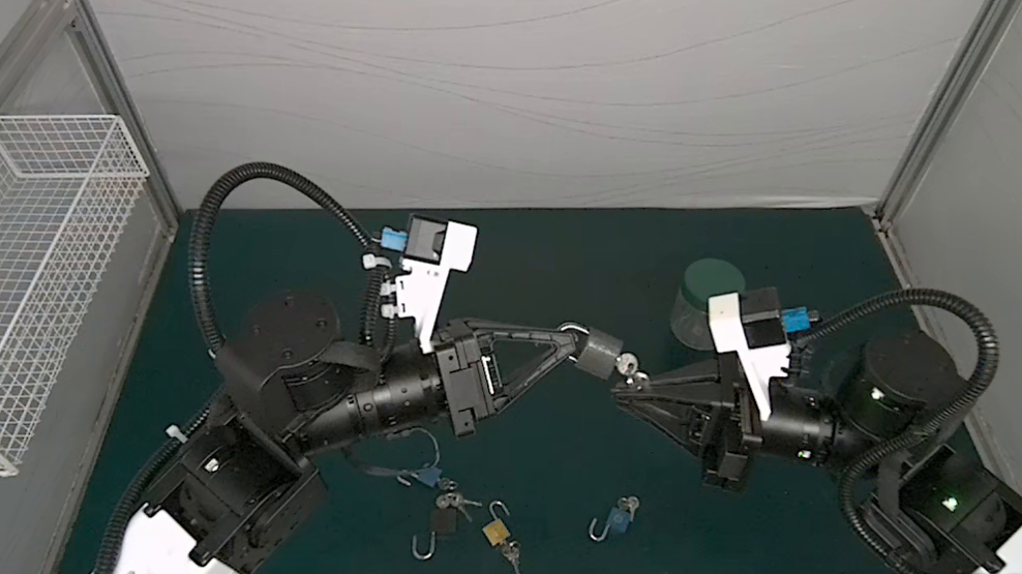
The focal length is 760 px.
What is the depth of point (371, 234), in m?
0.521
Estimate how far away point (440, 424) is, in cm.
53.1
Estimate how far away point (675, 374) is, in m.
0.574
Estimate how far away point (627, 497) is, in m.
0.925
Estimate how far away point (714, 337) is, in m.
0.515
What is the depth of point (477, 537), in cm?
89.3
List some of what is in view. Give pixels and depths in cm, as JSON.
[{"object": "small blue padlock", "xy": [429, 476], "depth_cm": 94.0}, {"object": "blue padlock with keys", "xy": [620, 517], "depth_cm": 90.3}, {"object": "brass padlock with keys", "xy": [497, 534], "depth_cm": 89.2}]
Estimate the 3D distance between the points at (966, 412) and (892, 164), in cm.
86.0
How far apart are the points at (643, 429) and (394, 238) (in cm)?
24.3
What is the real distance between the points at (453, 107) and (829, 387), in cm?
72.3
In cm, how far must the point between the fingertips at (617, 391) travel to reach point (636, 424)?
2.9
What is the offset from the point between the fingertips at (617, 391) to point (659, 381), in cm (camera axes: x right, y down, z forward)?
3.0, -1.0, -1.4
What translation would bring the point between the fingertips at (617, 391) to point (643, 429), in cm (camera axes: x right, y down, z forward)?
2.0, 2.9, -0.4
